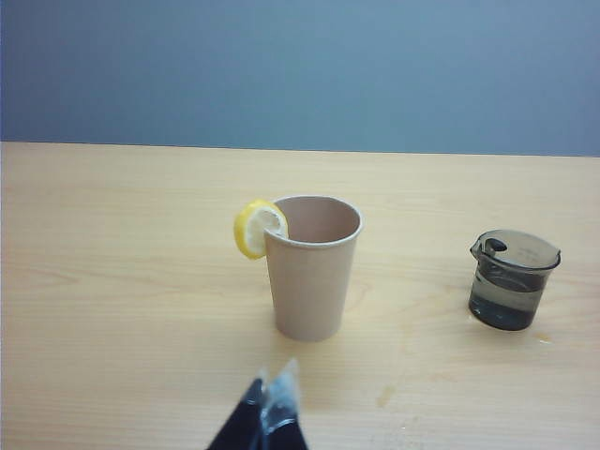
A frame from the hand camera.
Estimate the camera's range to the point at column 172, row 186. Use cm. A rough figure will do. Use a full sentence.
From the viewpoint of this photo, the point at column 172, row 186 is 57 centimetres away.
Okay, the point at column 132, row 160 versus the point at column 134, row 433: which one's closer to the camera? Use a full sentence.
From the camera's viewpoint, the closer of the point at column 132, row 160 and the point at column 134, row 433 is the point at column 134, row 433.
Length of the straight line joining the point at column 519, row 327 and the point at column 132, row 160 in cm? A rough figure will do. Use a full sentence.
The real-world distance between the point at column 519, row 327 and the point at column 132, row 160 is approximately 57 centimetres.
Range to the point at column 459, row 42 in cm? A rough figure will do. Use a full sentence.
The point at column 459, row 42 is at a depth of 62 centimetres.
Based on this photo, what's the distance between the point at column 172, row 186 and the point at column 351, row 430 in cm? A rough figure will do. Use a full sentence.
The actual distance between the point at column 172, row 186 and the point at column 351, row 430 is close to 42 centimetres.
